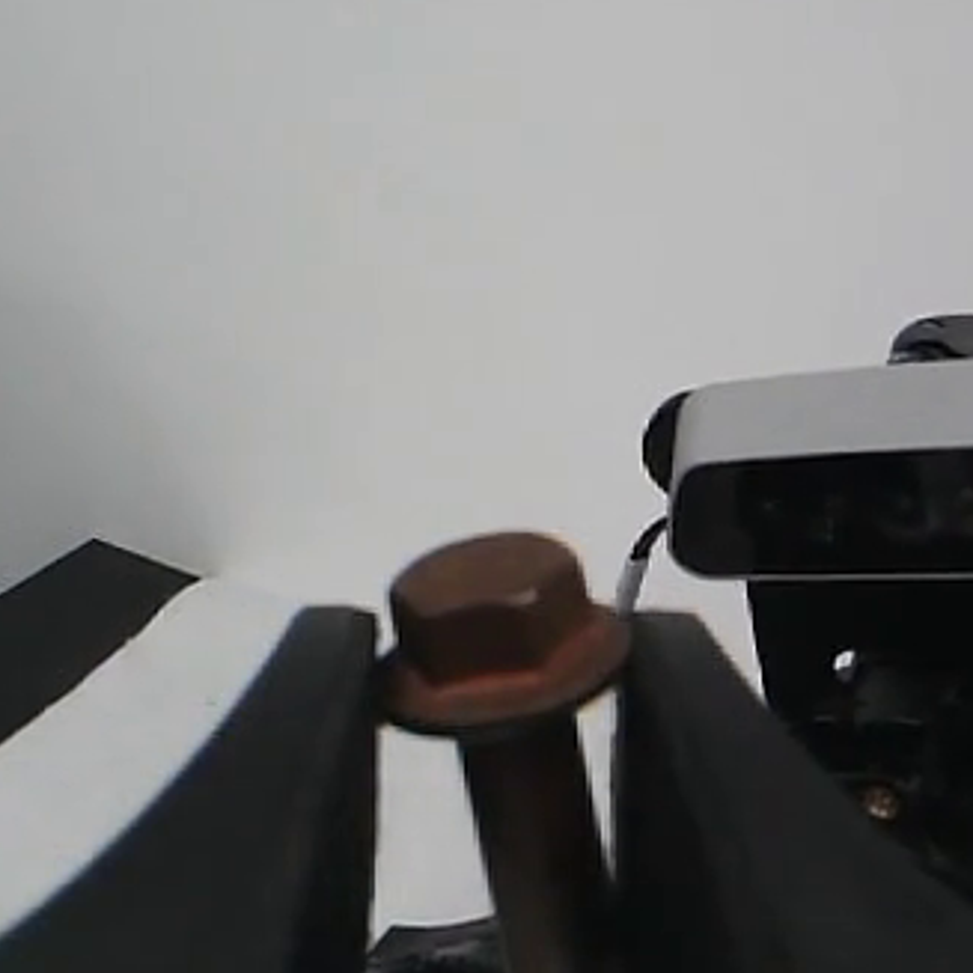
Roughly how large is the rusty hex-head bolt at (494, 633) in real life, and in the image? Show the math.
Real size ≈ 1.6 cm
Edge pixels: (391, 659), (598, 607)
Size in the image = √((598 - 391)² + (659 - 607)²) = 213 px
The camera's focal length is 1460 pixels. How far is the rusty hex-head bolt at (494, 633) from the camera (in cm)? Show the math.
Depth = focal length × real size / size in the image = 1460 × 1.6 / 213 = 11.0 cm
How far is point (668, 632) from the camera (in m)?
0.11
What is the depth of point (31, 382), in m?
0.78
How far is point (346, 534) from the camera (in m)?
0.76
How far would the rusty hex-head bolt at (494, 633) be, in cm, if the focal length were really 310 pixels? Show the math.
Depth = focal length × real size / size in the image = 310 × 1.6 / 213 = 2.3 cm
